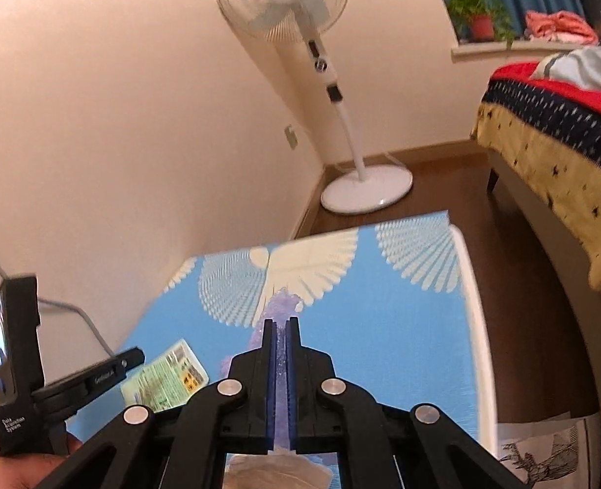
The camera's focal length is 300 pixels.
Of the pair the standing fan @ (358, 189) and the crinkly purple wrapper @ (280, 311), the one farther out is the standing fan.
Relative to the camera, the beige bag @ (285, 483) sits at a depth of 6.6 in.
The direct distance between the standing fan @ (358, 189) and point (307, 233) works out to 11.2 in.
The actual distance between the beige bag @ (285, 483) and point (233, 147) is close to 29.8 in.
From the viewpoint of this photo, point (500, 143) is 26.1 in away.
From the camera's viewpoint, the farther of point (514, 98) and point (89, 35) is point (514, 98).
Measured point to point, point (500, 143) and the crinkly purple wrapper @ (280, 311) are 32.7 in apart.
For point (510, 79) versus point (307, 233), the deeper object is point (307, 233).
